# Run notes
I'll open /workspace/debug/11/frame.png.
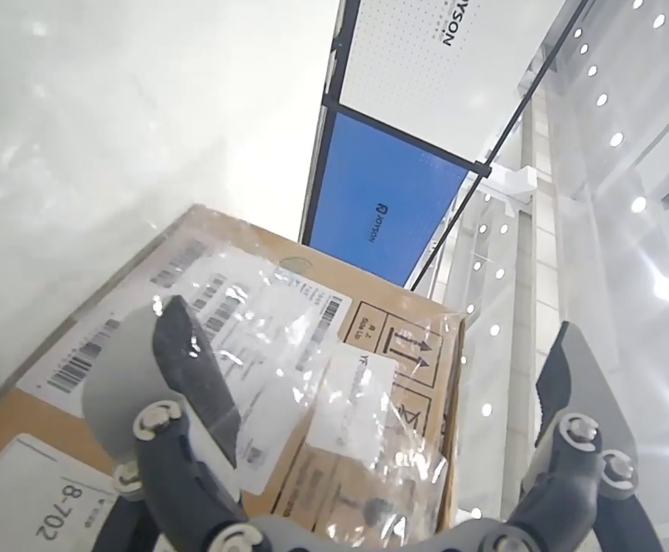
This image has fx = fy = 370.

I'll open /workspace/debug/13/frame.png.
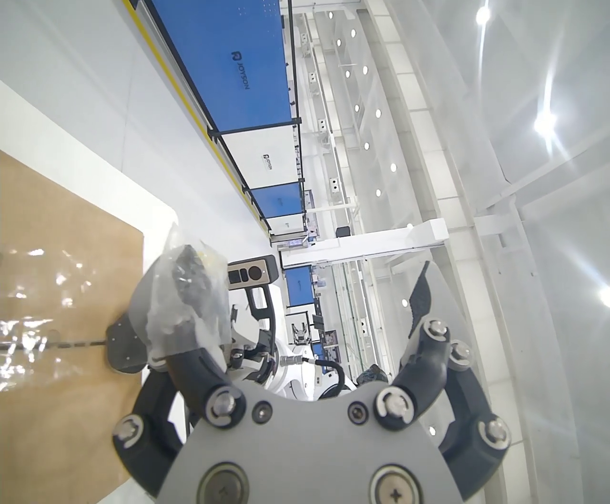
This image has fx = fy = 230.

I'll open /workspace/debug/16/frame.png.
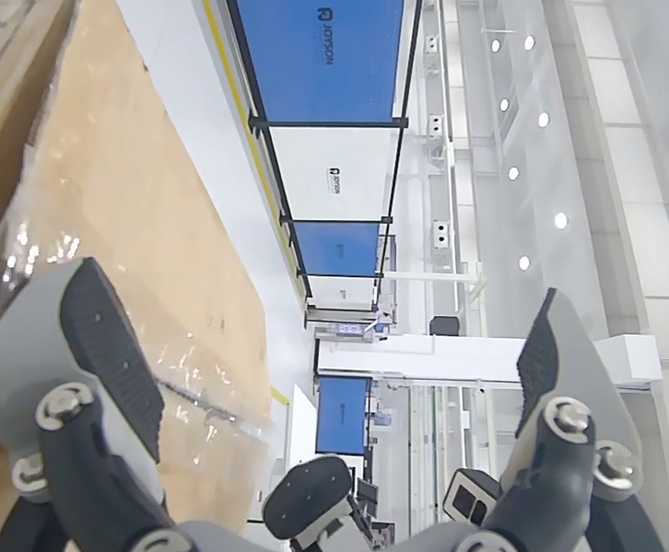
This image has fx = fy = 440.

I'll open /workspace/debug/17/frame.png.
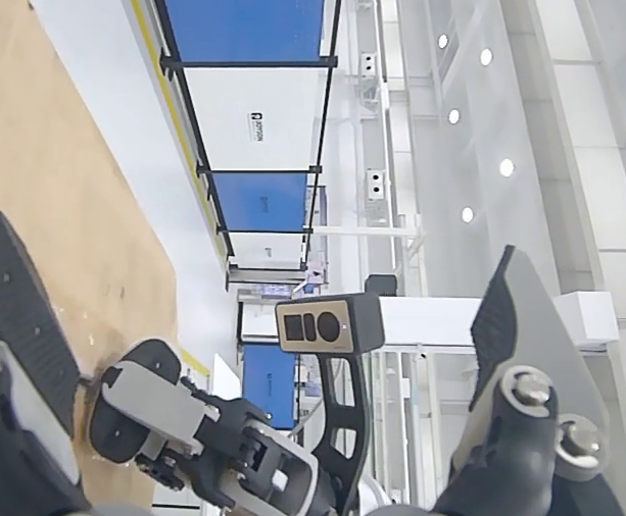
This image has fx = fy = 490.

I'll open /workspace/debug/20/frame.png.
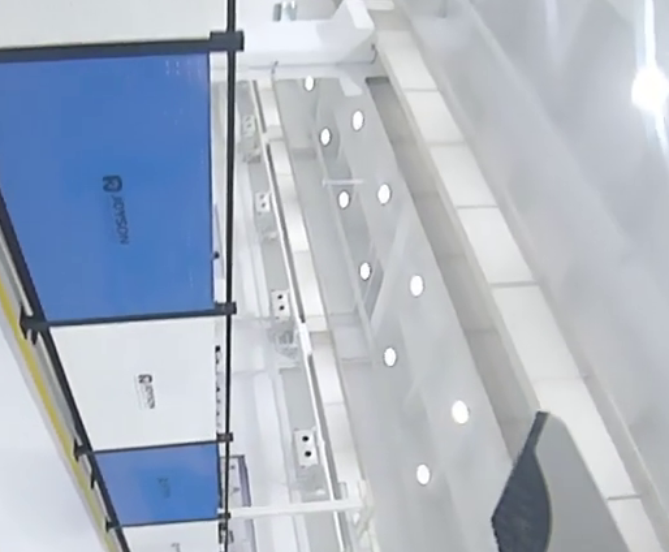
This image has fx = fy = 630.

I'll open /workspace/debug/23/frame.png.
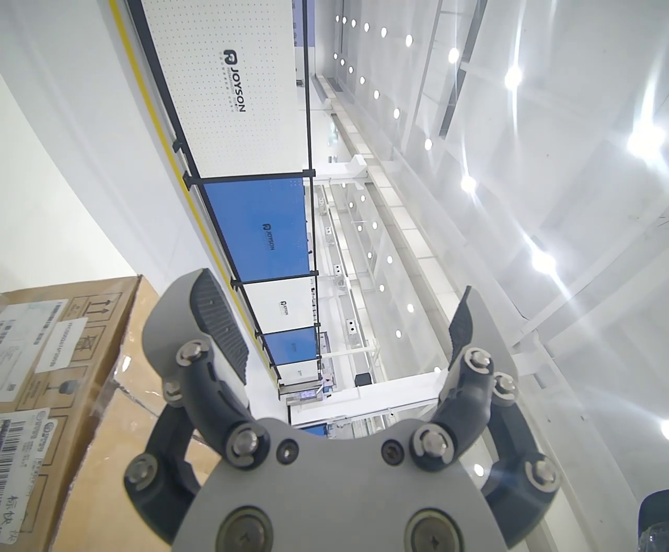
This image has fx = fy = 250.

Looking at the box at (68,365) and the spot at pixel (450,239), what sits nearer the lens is the box at (68,365).
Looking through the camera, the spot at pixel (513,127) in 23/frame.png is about 4.09m away.
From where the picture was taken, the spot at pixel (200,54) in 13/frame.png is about 1.88m away.
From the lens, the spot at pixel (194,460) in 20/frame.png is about 4.29m away.
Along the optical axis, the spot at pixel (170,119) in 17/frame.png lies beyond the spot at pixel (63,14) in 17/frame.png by 1.59m.
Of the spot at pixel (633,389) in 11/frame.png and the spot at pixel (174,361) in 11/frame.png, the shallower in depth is the spot at pixel (174,361) in 11/frame.png.
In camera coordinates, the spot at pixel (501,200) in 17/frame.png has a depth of 5.90m.
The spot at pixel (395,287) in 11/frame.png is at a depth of 0.20m.
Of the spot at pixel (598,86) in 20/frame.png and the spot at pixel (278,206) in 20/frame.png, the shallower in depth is the spot at pixel (598,86) in 20/frame.png.
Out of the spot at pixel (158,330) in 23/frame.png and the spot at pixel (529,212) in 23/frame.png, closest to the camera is the spot at pixel (158,330) in 23/frame.png.
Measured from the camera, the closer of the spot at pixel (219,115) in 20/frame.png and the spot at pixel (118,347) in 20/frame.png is the spot at pixel (219,115) in 20/frame.png.
